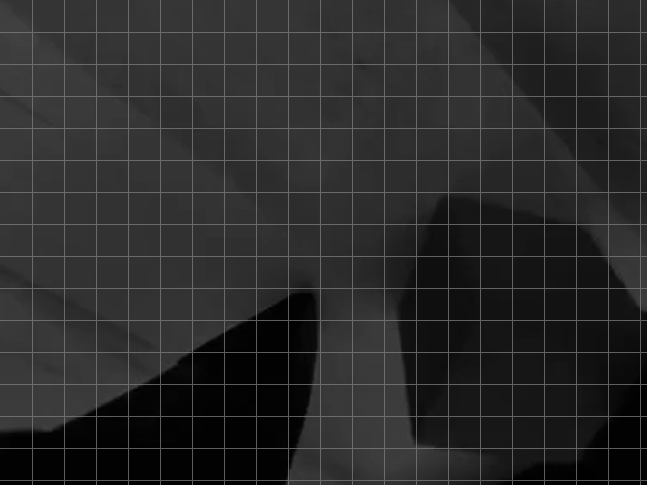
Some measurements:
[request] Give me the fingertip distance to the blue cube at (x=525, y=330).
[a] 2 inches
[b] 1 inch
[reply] [b]
